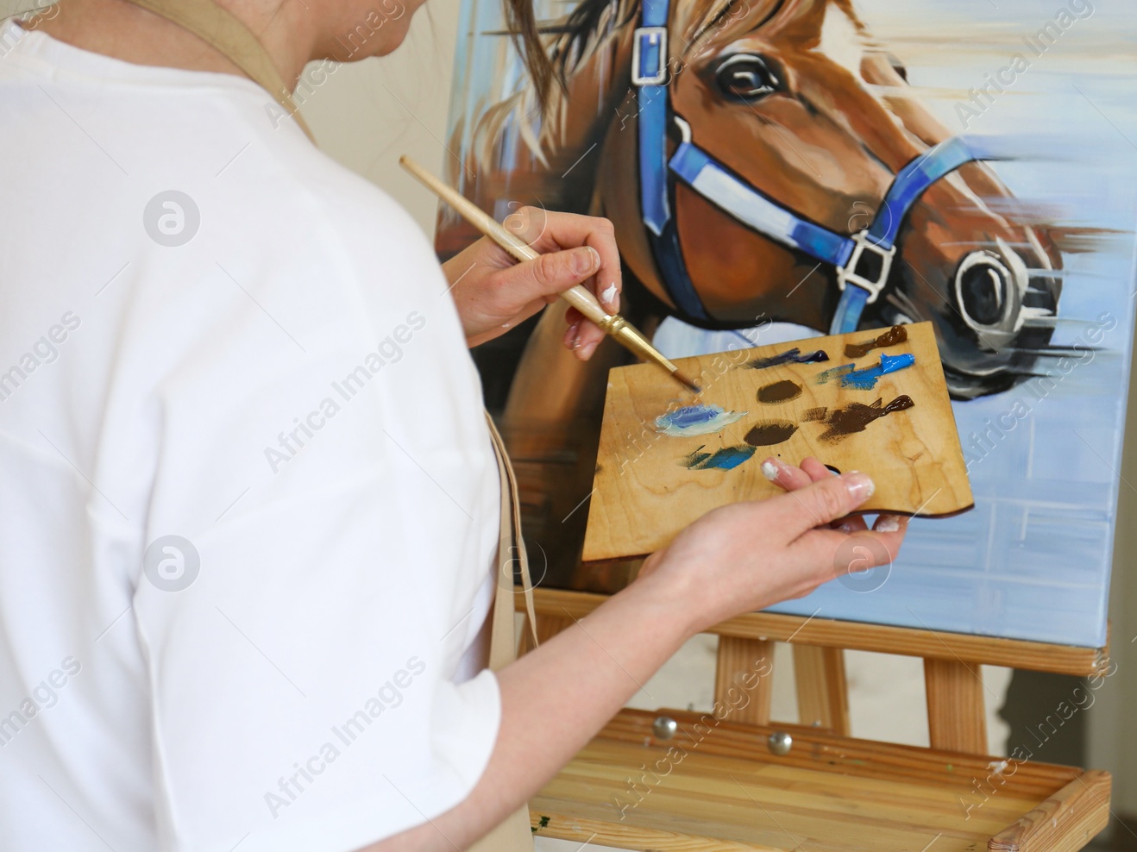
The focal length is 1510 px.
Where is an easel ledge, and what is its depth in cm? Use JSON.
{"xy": [863, 637], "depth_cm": 104.4}
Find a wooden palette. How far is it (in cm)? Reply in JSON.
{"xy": [769, 408], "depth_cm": 97.7}
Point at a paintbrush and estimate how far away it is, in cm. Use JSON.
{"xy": [528, 255], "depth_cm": 92.7}
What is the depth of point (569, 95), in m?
1.201
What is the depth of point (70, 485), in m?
0.590
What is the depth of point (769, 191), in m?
1.117
